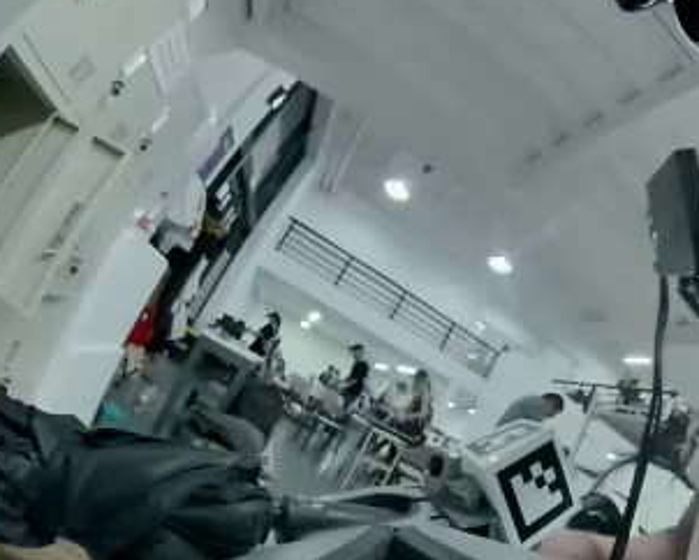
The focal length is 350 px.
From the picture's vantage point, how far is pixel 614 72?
1.349 meters

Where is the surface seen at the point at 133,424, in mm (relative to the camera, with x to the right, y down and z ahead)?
(-1481, 905, 2028)

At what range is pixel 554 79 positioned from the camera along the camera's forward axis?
1571mm

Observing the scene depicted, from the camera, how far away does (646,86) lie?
1.300 metres

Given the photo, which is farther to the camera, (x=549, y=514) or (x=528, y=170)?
(x=528, y=170)

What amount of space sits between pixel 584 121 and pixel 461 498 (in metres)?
2.166

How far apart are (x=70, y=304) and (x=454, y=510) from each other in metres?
1.429

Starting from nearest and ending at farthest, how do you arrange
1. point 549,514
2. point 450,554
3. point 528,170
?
point 450,554 → point 549,514 → point 528,170

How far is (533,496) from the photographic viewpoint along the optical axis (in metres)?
0.170

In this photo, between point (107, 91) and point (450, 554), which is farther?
point (107, 91)

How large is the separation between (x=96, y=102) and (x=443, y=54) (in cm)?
168.2

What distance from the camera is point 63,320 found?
1.102 meters

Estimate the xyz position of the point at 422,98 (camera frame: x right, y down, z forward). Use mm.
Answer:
(425, -1129, 2082)

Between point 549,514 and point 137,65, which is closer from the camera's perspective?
point 549,514

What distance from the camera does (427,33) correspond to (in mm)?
1735

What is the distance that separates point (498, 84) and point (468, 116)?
0.295 metres

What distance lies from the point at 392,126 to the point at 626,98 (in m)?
1.401

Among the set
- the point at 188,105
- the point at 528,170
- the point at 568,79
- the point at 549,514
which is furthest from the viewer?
the point at 528,170

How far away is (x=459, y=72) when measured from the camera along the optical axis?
1.835m

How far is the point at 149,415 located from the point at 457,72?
2893 millimetres

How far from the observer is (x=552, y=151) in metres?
1.944

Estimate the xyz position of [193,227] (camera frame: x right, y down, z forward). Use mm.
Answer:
(-968, -346, 2144)

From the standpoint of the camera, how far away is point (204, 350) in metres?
2.213
